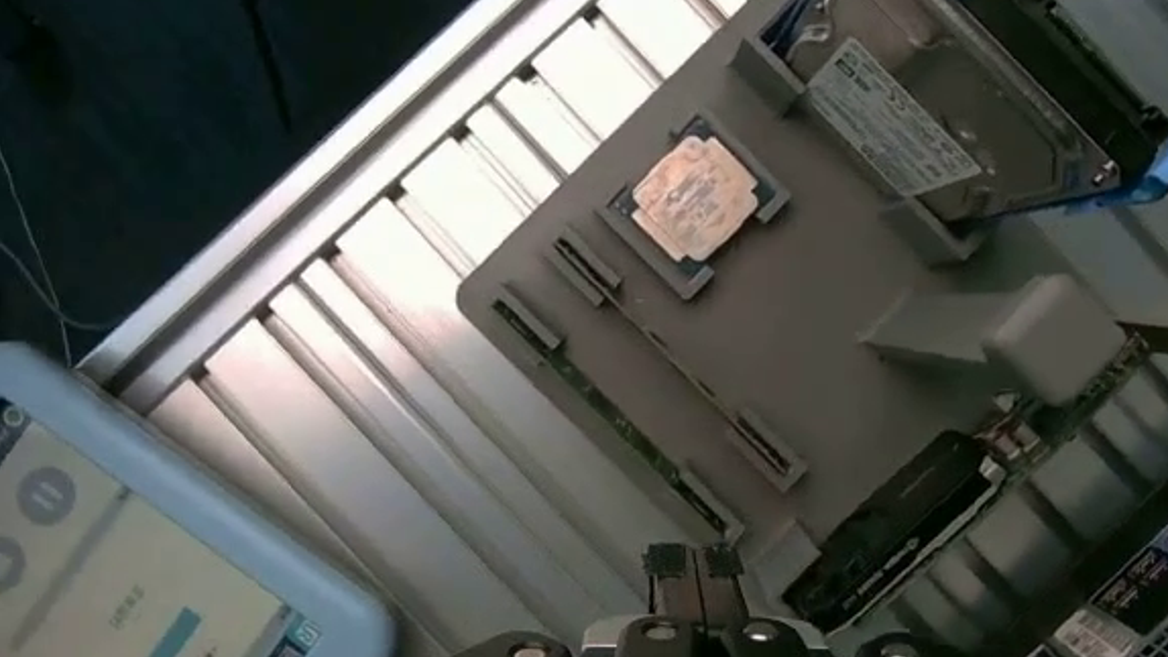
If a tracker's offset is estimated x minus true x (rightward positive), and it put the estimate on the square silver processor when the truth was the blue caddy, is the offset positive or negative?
Negative
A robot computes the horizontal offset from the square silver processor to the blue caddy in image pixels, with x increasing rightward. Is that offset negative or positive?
Positive
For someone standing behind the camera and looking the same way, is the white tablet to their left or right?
Left
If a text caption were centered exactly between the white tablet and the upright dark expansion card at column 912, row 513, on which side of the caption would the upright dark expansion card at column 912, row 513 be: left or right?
Right
